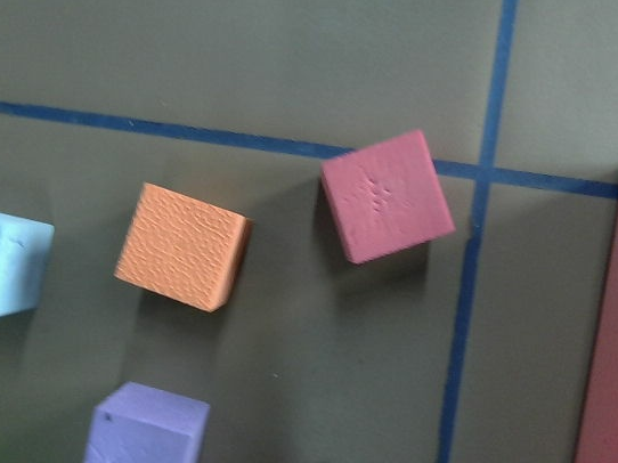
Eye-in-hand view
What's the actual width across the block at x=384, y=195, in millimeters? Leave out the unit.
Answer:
62
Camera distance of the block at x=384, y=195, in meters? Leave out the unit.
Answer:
0.30
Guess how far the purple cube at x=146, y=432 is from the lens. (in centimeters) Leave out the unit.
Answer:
31
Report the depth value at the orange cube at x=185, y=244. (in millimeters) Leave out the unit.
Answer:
311
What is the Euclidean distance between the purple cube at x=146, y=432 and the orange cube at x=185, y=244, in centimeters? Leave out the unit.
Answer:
11
